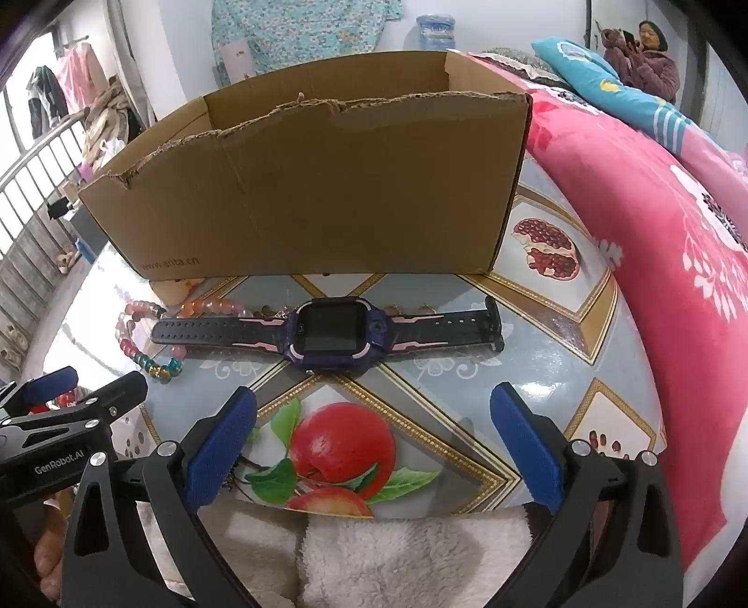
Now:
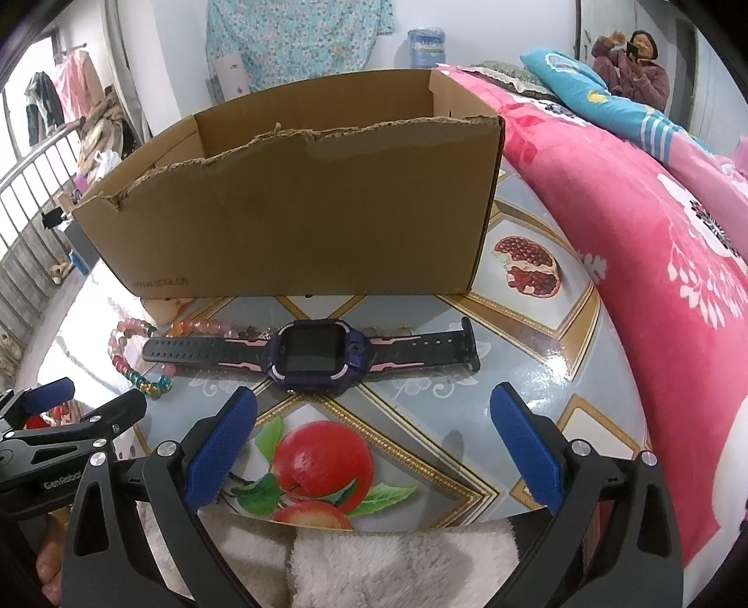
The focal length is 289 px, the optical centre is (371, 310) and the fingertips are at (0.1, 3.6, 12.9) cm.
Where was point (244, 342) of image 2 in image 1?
[259, 321]
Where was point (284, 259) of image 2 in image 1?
[303, 235]
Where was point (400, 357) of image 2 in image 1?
[423, 336]
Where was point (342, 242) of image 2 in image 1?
[365, 218]
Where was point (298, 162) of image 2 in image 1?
[319, 134]
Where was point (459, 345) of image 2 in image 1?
[482, 325]
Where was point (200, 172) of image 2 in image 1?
[216, 144]
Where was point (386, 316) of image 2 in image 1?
[408, 295]
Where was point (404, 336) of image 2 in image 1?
[426, 315]
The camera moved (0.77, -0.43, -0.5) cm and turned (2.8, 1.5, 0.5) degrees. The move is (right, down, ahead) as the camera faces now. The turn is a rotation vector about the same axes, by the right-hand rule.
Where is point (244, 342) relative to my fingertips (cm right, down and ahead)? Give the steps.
Match in image 1: (259, 321)
Lens distortion: small
Corrected for the turn = (259, 321) rotated by (-2.8, -1.5, -0.5) degrees = (250, 336)
Disparity in x = 250 - 244 = 6 px, too small to triangulate
Depth by eye ~ 16.1 cm
Right of the camera ~ -7.7 cm
Down from the camera ~ 1.9 cm
Offset = (right, down, depth) - fingertips = (-7.7, 1.9, 16.1) - (0.1, 3.6, 12.9) = (-7.8, -1.7, 3.2) cm
Is that point where the fingertips would close? no
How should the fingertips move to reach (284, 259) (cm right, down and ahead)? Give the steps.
Match in image 1: (303, 235)
Lens distortion: too large to triangulate
Depth by eye ~ 16.3 cm
Right of the camera ~ -5.1 cm
Down from the camera ~ -3.0 cm
Offset = (right, down, depth) - fingertips = (-5.1, -3.0, 16.3) - (0.1, 3.6, 12.9) = (-5.2, -6.6, 3.4) cm
Is that point where the fingertips would close? no
